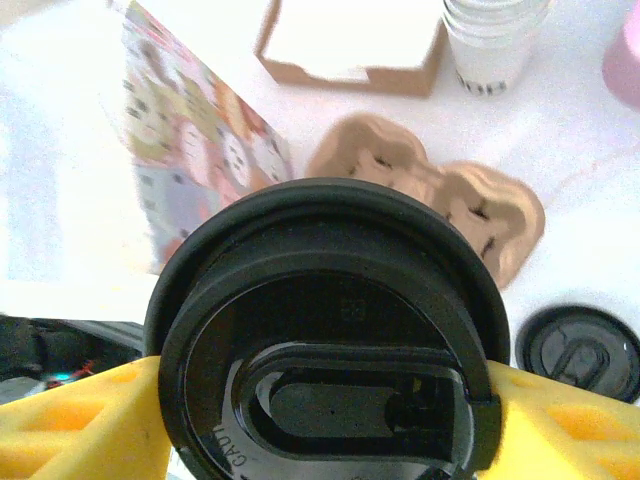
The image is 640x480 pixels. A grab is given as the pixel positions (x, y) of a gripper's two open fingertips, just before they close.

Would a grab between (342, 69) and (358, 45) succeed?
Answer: No

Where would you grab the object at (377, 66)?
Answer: [[391, 83], [394, 55]]

